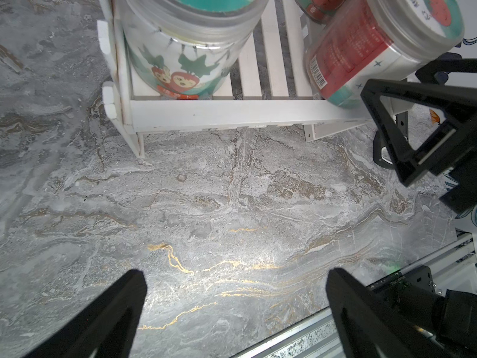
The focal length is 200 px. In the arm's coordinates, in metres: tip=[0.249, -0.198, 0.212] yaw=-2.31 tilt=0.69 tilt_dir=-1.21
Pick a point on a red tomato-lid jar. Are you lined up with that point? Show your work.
Red tomato-lid jar: at (381, 39)
Going straight down, the gripper lands at: (185, 226)
Offset right in the image ≈ 0.113 m
Offset up in the image ≈ 0.146 m
Image right, in the arm's axes = (cos(yaw), sin(yaw)) = (cos(-2.31), sin(-2.31)) = (-0.674, -0.739)
Image up, in the arm's axes = (-sin(yaw), cos(yaw)) = (0.739, -0.674)
Move = offset right × image right + offset up × image up = 0.113 × (-0.674, -0.739) + 0.146 × (0.739, -0.674) = (0.032, -0.182) m
New position = tip + move = (0.249, -0.198) + (0.032, -0.182) = (0.281, -0.380) m
Length of the move = √(0.032² + (-0.182)²) = 0.185 m
Lined up (within 0.02 m)? 0.185 ≥ 0.02, so no
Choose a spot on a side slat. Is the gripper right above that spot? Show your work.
Side slat: at (271, 38)
Going straight down, the gripper lands at: (185, 226)
Offset right in the image ≈ 0.065 m
Offset up in the image ≈ 0.189 m
Image right, in the arm's axes = (cos(yaw), sin(yaw)) = (cos(-2.31), sin(-2.31)) = (-0.674, -0.739)
Image up, in the arm's axes = (-sin(yaw), cos(yaw)) = (0.739, -0.674)
Move = offset right × image right + offset up × image up = 0.065 × (-0.674, -0.739) + 0.189 × (0.739, -0.674) = (0.096, -0.175) m
New position = tip + move = (0.249, -0.198) + (0.096, -0.175) = (0.345, -0.373) m
Length of the move = √(0.096² + (-0.175)²) = 0.200 m
Lined up (within 0.02 m)? 0.200 ≥ 0.02, so no
